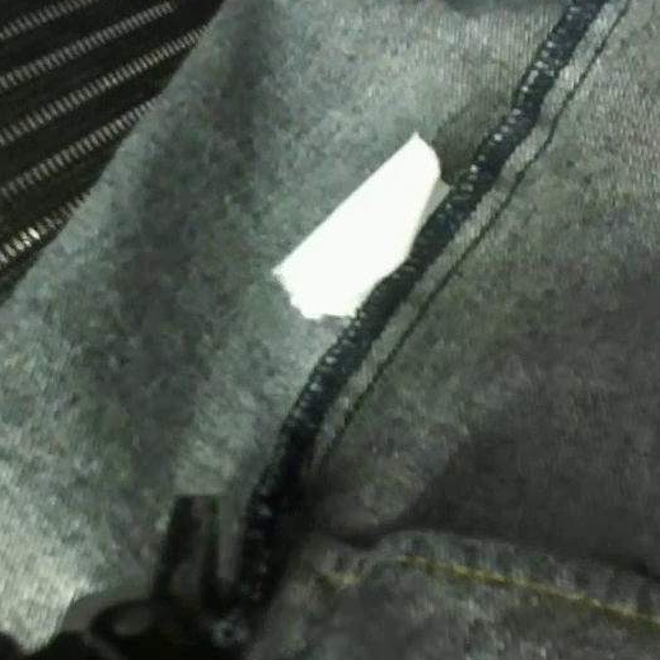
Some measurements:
1. How far into the scene is the white tag, counting from the camera?
Roughly 18.7 centimetres
2. Longest side of the white tag — how long?
Roughly 4.2 centimetres
